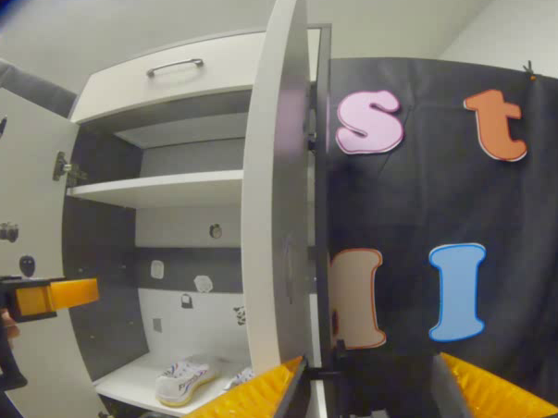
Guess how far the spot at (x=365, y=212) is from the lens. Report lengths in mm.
Around 706 mm
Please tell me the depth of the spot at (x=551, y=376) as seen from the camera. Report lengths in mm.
Around 465 mm
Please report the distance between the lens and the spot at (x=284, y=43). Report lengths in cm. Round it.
Around 16 cm
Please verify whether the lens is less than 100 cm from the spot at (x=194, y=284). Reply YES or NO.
YES
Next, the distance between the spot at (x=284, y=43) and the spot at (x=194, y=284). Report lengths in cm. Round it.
Around 67 cm
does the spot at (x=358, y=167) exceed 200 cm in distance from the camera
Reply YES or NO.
NO
